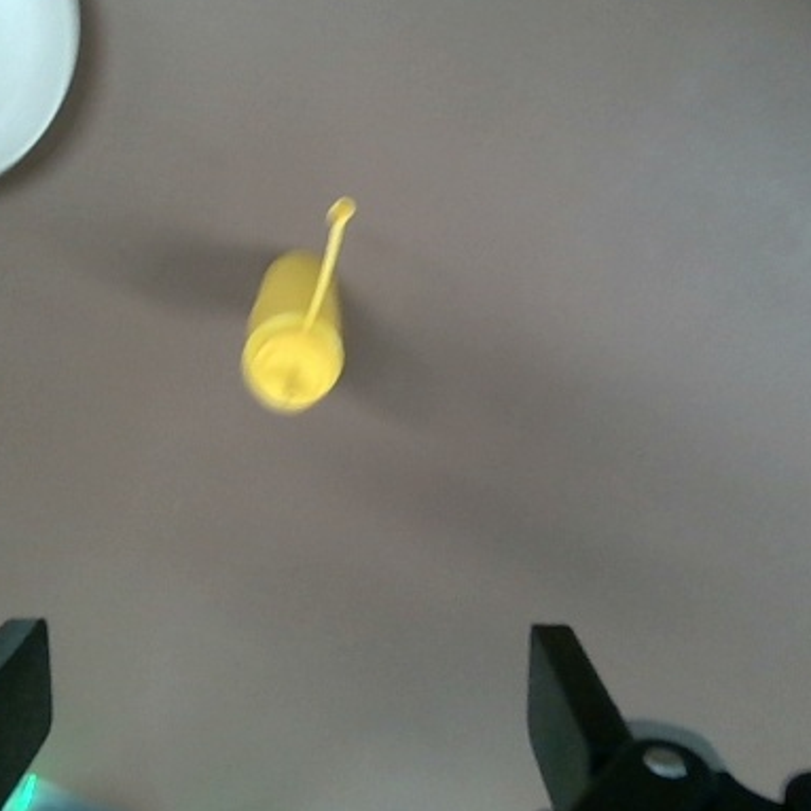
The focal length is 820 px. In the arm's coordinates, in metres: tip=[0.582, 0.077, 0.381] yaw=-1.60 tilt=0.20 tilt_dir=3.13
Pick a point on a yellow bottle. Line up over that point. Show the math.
Yellow bottle: at (295, 333)
Going straight down, the gripper lands at: (319, 315)
Error right in the image ≈ -0.012 m
Error up in the image ≈ -0.007 m
Image right, in the arm's axes = (cos(yaw), sin(yaw)) = (cos(-1.60), sin(-1.60)) = (-0.029, -1.000)
Image up, in the arm's axes = (-sin(yaw), cos(yaw)) = (1.000, -0.029)
Move = error right * image right + error up * image up = -0.012 * (-0.029, -1.000) + (-0.007) * (1.000, -0.029) = (-0.007, 0.012) m
Target = tip + move = (0.582, 0.077) + (-0.007, 0.012) = (0.575, 0.089) m
Distance to move = sqrt((-0.007)^2 + 0.012^2) = 0.014 m
Lined up before the move (within 0.02 m)? 0.014 < 0.02, so yes
